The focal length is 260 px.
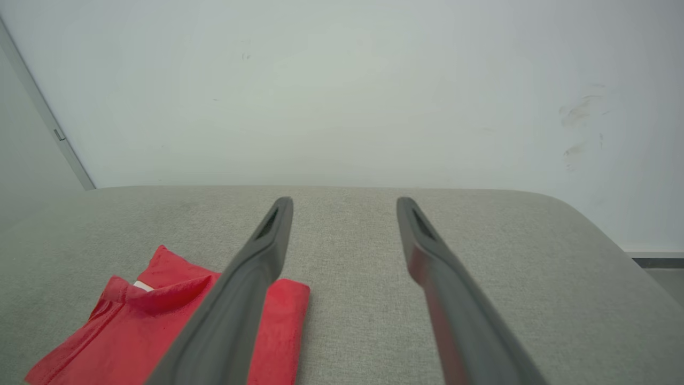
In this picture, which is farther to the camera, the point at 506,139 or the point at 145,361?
the point at 506,139

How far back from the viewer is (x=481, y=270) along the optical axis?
31.2 centimetres

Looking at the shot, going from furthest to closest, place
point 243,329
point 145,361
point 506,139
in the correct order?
point 506,139 → point 145,361 → point 243,329

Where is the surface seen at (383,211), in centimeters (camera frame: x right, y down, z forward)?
(7.1, 3.6, 43.6)

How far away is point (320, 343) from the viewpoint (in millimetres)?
249

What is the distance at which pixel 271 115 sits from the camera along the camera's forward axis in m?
0.646

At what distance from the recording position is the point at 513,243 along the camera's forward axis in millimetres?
353

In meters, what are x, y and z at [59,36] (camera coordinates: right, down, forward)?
(-0.726, -0.395, 0.622)

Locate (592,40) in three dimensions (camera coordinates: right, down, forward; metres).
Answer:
(0.492, -0.291, 0.479)

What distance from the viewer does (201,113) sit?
673mm

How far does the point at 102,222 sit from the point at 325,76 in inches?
20.59

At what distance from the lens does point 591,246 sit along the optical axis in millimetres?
349

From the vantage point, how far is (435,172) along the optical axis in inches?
25.92

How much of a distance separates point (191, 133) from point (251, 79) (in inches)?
9.62

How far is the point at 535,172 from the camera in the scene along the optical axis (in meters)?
0.622

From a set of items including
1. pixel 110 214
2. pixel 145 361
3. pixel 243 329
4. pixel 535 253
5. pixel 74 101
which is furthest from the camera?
pixel 74 101

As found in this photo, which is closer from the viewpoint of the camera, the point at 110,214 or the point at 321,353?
the point at 321,353

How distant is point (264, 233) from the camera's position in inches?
3.44

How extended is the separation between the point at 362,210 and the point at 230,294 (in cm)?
38.2

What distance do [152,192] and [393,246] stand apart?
53.7cm

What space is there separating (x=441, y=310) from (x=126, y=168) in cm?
102.5

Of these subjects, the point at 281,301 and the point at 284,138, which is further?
the point at 284,138

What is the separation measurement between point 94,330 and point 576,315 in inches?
18.84
